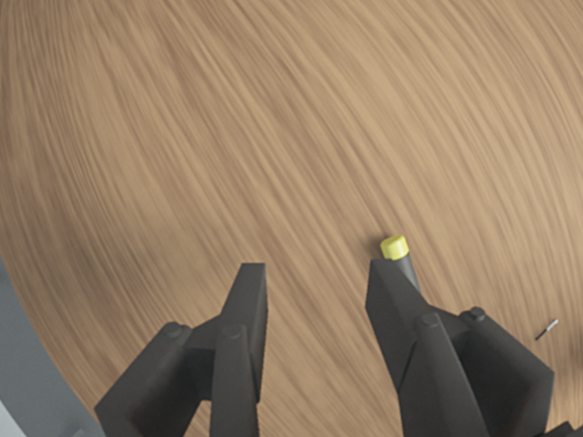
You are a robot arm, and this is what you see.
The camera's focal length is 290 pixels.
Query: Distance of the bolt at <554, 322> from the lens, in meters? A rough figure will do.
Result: about 0.17 meters
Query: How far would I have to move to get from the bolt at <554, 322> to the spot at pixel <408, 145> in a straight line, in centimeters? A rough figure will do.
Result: about 20 centimeters
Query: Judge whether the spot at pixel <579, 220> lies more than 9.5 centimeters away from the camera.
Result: yes
